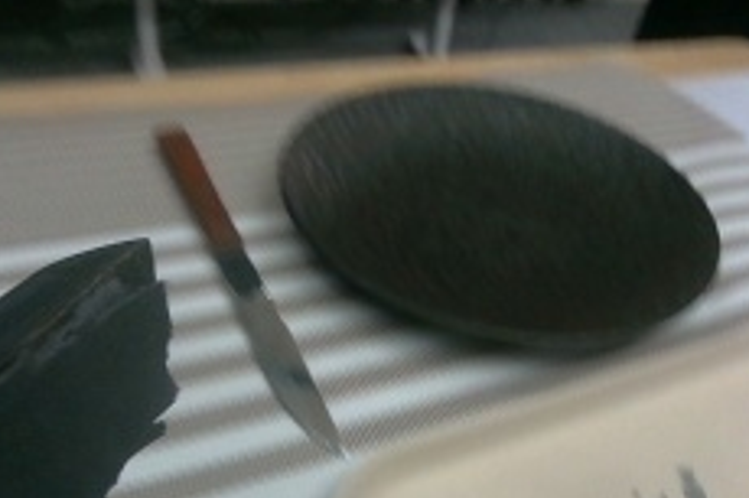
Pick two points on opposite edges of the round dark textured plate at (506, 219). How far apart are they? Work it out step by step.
Physical size ≈ 20.1 cm
Opposite edges: (280, 160), (713, 269)
Size in pixels = √((713 - 280)² + (269 - 160)²) = 447 px
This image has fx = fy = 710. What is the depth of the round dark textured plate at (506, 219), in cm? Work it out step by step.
Depth = focal length × physical size / size in pixels = 710 × 20.1 / 447 = 31.9 cm
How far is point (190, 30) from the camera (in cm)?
190.2
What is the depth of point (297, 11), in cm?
212.7
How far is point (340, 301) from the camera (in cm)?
29.0
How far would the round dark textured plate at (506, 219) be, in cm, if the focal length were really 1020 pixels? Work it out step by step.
Depth = focal length × physical size / size in pixels = 1020 × 20.1 / 447 = 45.9 cm
